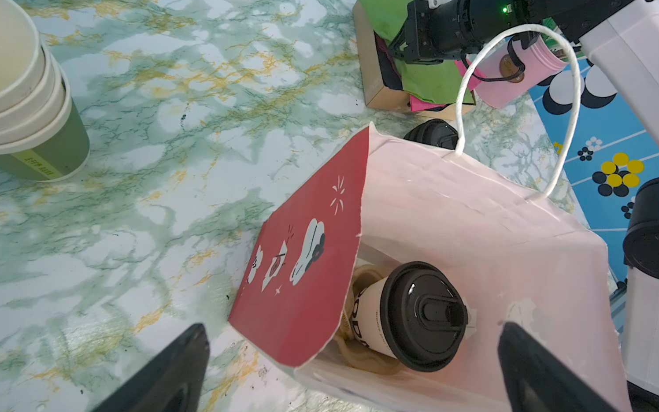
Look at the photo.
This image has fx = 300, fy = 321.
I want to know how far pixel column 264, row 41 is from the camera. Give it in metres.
0.442

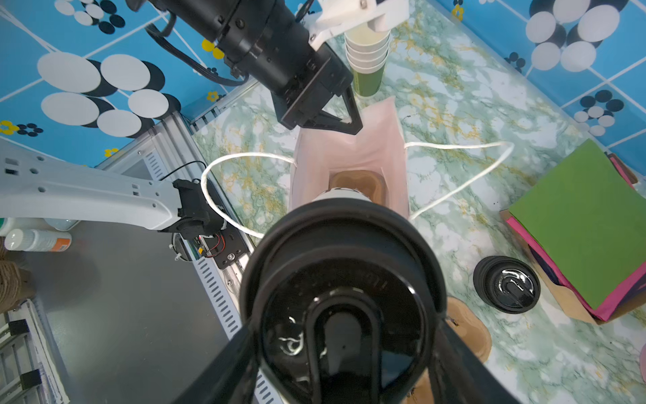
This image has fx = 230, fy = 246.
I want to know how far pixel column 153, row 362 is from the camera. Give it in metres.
0.458

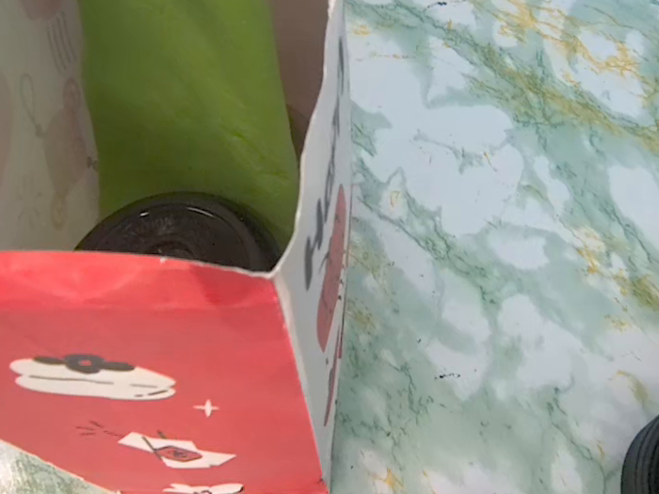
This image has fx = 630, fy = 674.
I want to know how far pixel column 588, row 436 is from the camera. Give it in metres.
0.346

